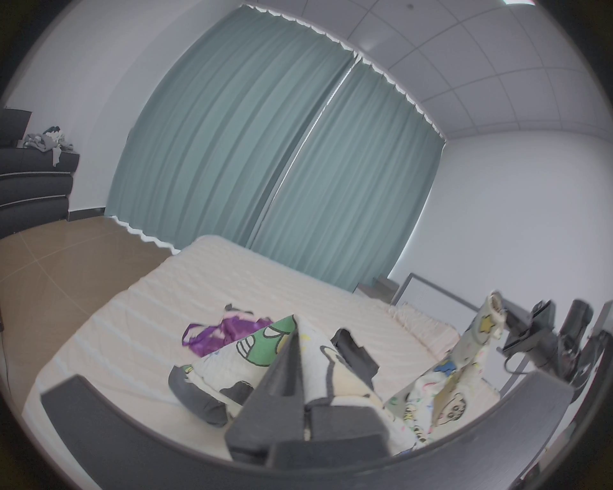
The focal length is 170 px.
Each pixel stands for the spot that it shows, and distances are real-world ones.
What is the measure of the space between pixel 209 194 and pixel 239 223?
382 millimetres

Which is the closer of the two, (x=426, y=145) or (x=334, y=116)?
(x=334, y=116)

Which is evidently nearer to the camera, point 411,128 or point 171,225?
point 171,225

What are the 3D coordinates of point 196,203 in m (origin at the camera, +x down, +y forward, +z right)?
(-0.380, 1.299, -0.980)

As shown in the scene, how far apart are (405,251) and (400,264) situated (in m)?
0.177

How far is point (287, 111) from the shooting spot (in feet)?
4.103

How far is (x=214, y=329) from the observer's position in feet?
1.200

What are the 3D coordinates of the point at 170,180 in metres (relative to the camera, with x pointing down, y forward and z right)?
(-0.585, 1.180, -1.221)

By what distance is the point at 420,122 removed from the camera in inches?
62.52

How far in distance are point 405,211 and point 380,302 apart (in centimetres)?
115.6

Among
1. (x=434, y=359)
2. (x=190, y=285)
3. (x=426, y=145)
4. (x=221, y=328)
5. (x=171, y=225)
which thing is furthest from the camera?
(x=426, y=145)

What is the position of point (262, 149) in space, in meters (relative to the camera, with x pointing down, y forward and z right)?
(-0.839, 1.306, -0.377)

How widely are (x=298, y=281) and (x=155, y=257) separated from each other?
4.129 ft

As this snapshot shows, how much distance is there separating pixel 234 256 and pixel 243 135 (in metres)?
1.074

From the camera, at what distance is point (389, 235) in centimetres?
187.2

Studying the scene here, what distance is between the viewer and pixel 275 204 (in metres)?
1.452

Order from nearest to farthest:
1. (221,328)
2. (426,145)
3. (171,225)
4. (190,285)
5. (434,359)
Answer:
(221,328) < (190,285) < (434,359) < (171,225) < (426,145)

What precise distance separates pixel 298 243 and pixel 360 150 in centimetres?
115.6

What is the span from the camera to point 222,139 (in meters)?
1.201

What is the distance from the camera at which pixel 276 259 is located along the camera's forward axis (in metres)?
1.586

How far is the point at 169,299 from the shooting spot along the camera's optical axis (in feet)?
1.277

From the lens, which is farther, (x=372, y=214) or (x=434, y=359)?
(x=372, y=214)

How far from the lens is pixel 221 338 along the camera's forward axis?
340mm
